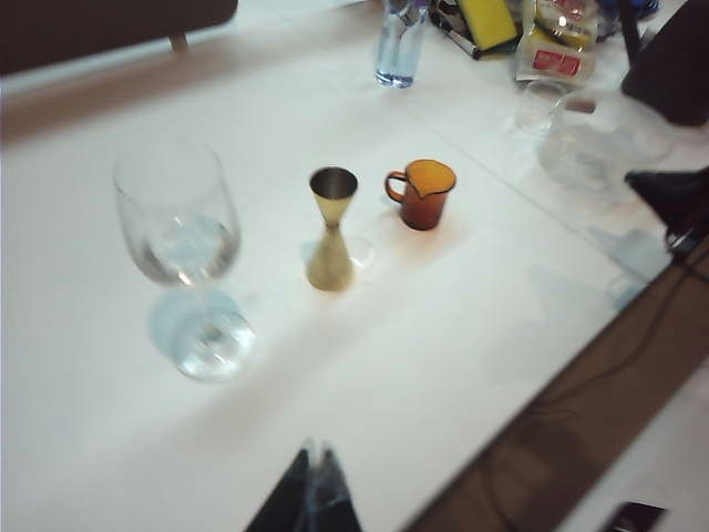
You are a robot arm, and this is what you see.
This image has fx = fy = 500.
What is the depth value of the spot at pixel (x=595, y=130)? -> The distance from the camera to the spot at pixel (x=595, y=130) is 72.6 cm.
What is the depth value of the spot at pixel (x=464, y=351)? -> The distance from the camera to the spot at pixel (x=464, y=351) is 49.0 cm.
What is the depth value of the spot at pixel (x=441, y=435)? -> The distance from the camera to the spot at pixel (x=441, y=435) is 43.4 cm.
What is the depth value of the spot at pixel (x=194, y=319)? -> The distance from the camera to the spot at pixel (x=194, y=319) is 48.0 cm.
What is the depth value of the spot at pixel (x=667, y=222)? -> The distance from the camera to the spot at pixel (x=667, y=222) is 48.7 cm.
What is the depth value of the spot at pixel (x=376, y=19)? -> The distance from the camera to the spot at pixel (x=376, y=19) is 91.3 cm.
